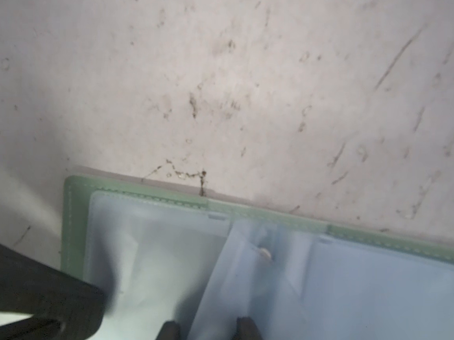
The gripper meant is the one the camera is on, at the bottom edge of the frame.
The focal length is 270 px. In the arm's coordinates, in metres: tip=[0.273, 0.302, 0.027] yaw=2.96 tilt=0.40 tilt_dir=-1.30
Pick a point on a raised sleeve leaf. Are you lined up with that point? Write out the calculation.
Raised sleeve leaf: at (214, 280)
Going straight down, the gripper lands at: (210, 326)
Error right in the picture: about 0.001 m
Error up in the picture: about 0.016 m
Picture right, in the arm's axes = (cos(yaw), sin(yaw)) = (cos(2.96), sin(2.96)) = (-0.984, 0.181)
Picture up, in the arm's axes = (-sin(yaw), cos(yaw)) = (-0.181, -0.984)
Move = error right * picture right + error up * picture up = 0.001 * (-0.984, 0.181) + 0.016 * (-0.181, -0.984) = (-0.004, -0.016) m
Target = tip + move = (0.273, 0.302) + (-0.004, -0.016) = (0.269, 0.286) m
Distance to move = sqrt((-0.004)^2 + (-0.016)^2) = 0.016 m
Lined up (within 0.02 m)? 0.016 < 0.02, so yes
